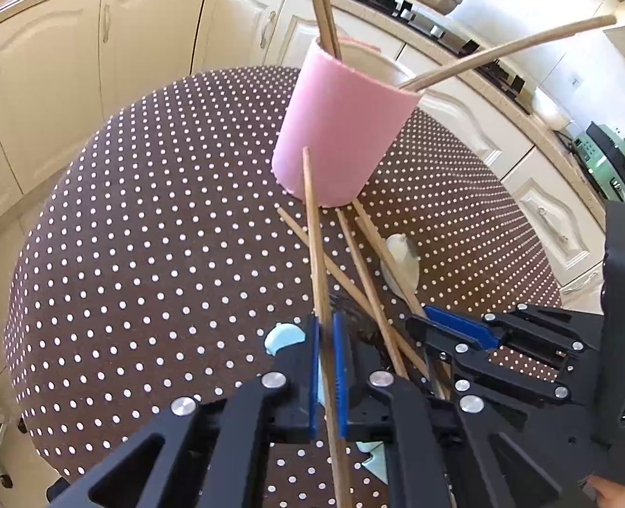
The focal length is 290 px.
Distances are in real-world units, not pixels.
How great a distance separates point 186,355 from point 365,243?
0.144m

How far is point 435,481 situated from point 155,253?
172 millimetres

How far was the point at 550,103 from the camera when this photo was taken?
1.712 feet

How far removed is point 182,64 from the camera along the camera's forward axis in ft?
3.062

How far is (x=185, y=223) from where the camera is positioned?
0.174 metres

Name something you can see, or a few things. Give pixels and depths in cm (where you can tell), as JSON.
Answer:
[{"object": "steel spoon", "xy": [403, 264], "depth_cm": 20.3}, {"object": "pale blue handle", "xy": [283, 337]}, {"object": "brown dotted table", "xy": [154, 241], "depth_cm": 16.0}, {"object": "pink cup", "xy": [344, 136], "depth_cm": 16.7}]

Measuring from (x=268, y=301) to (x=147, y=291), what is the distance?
0.071m

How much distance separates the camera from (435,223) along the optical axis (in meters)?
0.258

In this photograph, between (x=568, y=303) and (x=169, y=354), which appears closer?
(x=169, y=354)

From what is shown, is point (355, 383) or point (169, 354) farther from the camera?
point (169, 354)

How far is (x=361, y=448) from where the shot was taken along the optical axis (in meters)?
0.133

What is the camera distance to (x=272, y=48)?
75.7 cm

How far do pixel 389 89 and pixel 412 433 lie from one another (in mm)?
156

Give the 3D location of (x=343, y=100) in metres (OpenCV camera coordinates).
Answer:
(0.017, -0.087, 0.148)

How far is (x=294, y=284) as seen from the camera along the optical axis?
179 millimetres

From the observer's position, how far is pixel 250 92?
274mm

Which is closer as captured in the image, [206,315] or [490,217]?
[206,315]

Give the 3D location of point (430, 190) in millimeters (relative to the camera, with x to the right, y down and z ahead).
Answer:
(124, -66, 283)
